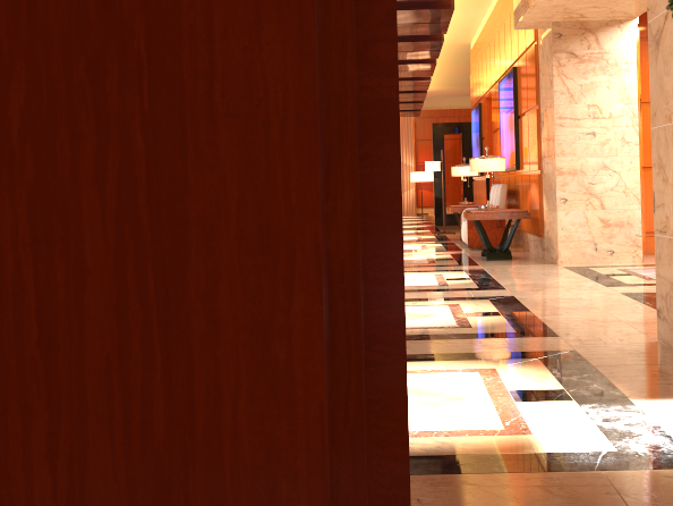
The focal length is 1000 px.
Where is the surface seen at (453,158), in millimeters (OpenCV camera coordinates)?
(4191, -3379, 35595)

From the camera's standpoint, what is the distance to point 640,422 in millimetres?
3740

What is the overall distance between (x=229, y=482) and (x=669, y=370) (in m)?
4.49

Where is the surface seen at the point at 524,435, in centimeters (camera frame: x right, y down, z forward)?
(67, 65, 362)

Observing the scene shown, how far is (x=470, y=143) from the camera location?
24.1m

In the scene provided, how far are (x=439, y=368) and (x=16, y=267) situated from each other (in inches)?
178

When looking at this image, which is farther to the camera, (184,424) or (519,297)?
(519,297)

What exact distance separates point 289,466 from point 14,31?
29 cm

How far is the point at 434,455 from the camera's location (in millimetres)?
3396

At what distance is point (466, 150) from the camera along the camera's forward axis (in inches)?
949

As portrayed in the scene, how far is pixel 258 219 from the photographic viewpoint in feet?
1.87

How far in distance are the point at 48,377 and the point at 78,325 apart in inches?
1.3

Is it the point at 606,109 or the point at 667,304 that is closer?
the point at 667,304

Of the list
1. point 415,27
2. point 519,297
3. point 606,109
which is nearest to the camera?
point 519,297

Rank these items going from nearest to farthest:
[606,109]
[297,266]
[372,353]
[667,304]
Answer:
[297,266], [372,353], [667,304], [606,109]

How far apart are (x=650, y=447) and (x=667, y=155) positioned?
229 cm

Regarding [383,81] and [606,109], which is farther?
[606,109]

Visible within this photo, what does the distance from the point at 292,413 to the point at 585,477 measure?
269 cm

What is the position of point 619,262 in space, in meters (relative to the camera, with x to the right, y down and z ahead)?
(3.17, 0.11, 11.18)

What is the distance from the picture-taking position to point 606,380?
455 cm

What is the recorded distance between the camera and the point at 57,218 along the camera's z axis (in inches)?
22.7

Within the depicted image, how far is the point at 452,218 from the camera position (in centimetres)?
2423

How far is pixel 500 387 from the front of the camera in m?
4.49
